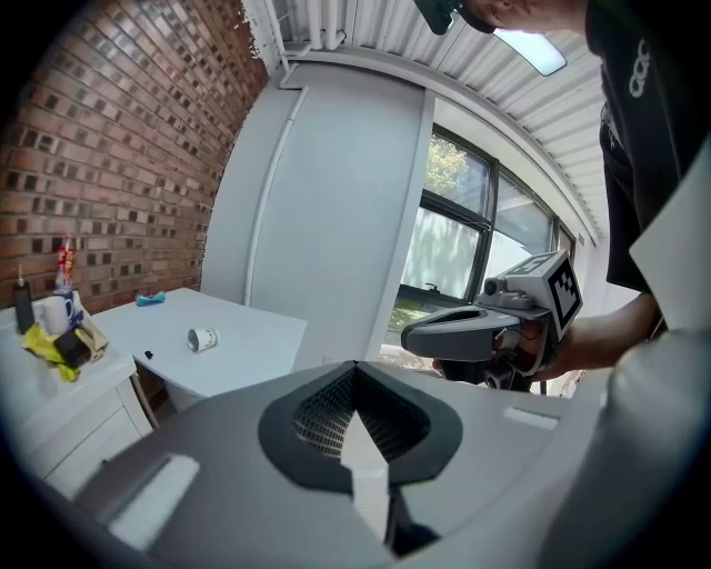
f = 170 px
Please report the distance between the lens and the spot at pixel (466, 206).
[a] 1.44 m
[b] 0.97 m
a
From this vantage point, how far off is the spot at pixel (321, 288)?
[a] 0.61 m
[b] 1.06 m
b
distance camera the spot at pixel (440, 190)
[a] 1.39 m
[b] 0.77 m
a
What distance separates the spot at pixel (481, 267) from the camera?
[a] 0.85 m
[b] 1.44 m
b
